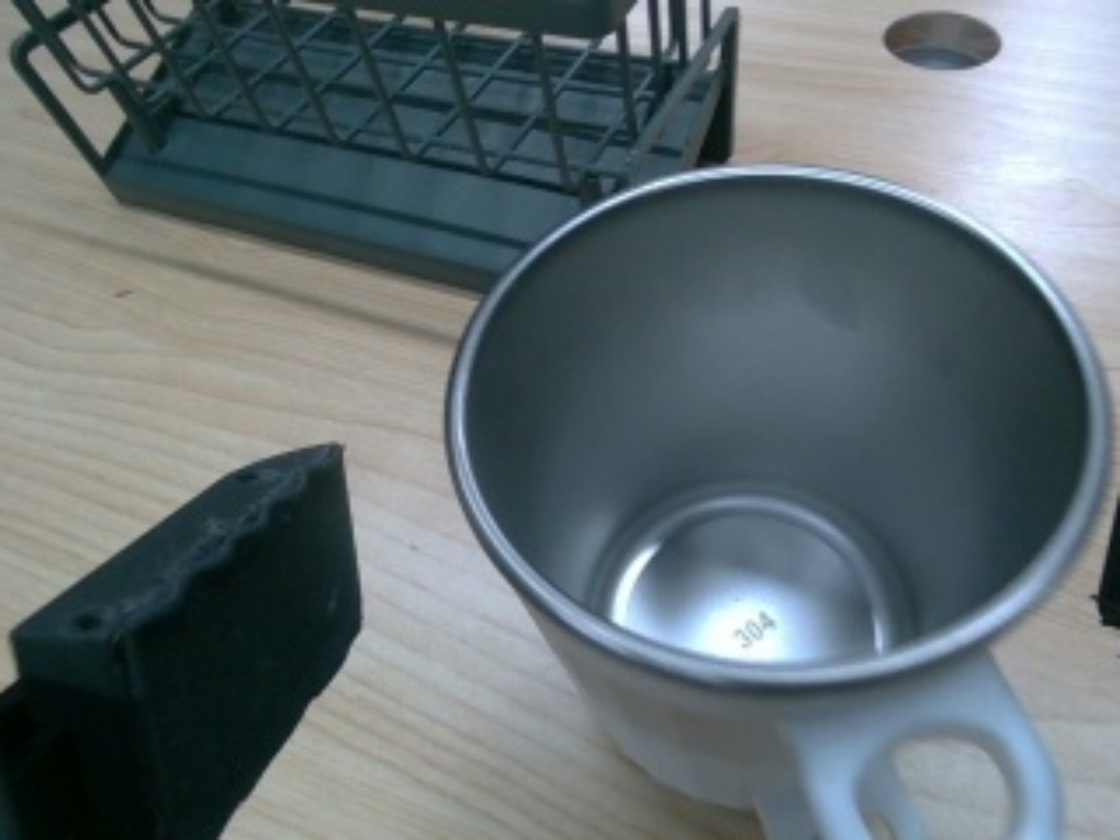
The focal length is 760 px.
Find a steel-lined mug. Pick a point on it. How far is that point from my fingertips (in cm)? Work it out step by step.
Where the fingertips would meet: pixel (723, 478), depth ≈ 11.2 cm
Steel-lined mug: pixel (782, 474), depth ≈ 14.5 cm
Ahead = object depth - fingertip depth = 14.5 - 11.2 = 3.3 cm
Right of the fingertips ≈ 1.4 cm
Down from the fingertips ≈ 0.2 cm
Straight-line distance = √(ahead² + right² + down²) = √(3.3² + 1.4² + 0.2²) = 3.6 cm
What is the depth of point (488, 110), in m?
0.253
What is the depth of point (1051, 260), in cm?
24.5
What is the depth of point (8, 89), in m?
0.357
